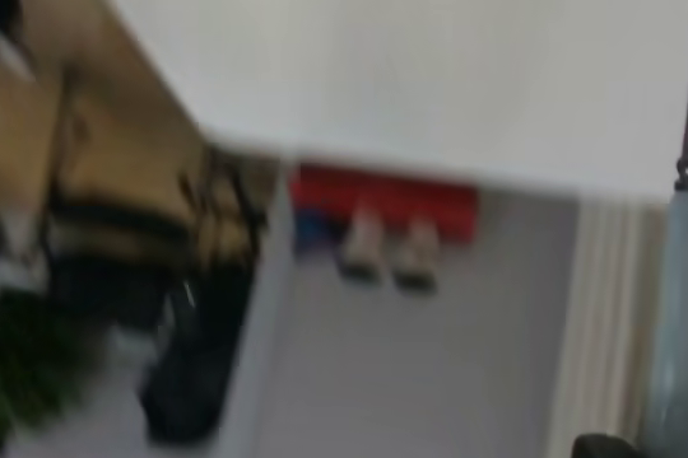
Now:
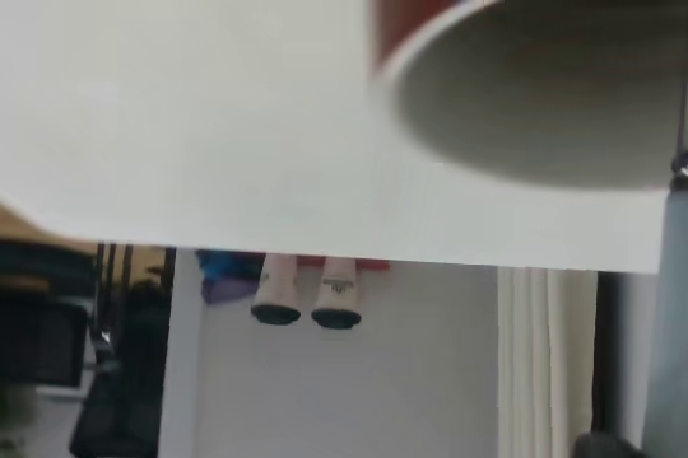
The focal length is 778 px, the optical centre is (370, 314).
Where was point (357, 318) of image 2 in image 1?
[433, 284]
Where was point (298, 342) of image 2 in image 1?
[375, 308]
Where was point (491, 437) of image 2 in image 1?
[549, 412]
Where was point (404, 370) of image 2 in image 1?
[472, 340]
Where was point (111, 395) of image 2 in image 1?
[185, 354]
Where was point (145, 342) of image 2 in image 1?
[222, 309]
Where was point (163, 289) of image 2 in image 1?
[246, 264]
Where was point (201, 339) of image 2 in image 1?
[286, 288]
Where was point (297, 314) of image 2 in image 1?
[379, 277]
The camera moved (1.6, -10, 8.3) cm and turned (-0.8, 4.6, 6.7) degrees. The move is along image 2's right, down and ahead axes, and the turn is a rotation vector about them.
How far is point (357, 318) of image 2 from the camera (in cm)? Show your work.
Match in image 1: (433, 284)
Lens distortion: small
With the camera's turn undone = (433, 284) rotated by (0.8, -4.6, -6.7) degrees = (366, 270)
Disparity in y = 270 - 318 = -48 px
Pixels from centre = 270 - 314 = -44 px
Depth = (focal length * move down - pixels from centre * move ahead) / disparity = (778 * (-10) - (-44) * 8.3) / (-48) = (-7780 - (-365.2)) / (-48) = -7414.8 / (-48) = 154.5 cm
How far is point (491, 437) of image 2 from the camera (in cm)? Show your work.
Match in image 1: (549, 412)
Lens distortion: small
With the camera's turn undone = (549, 412) rotated by (0.8, -4.6, -6.7) degrees = (494, 382)
Disparity in y = 382 - 437 = -55 px
Pixels from centre = 382 - 314 = 68 px
Depth = (focal length * move down - pixels from centre * move ahead) / disparity = (778 * (-10) - 68 * 8.3) / (-55) = (-7780 - 564.4) / (-55) = -8344.4 / (-55) = 151.7 cm
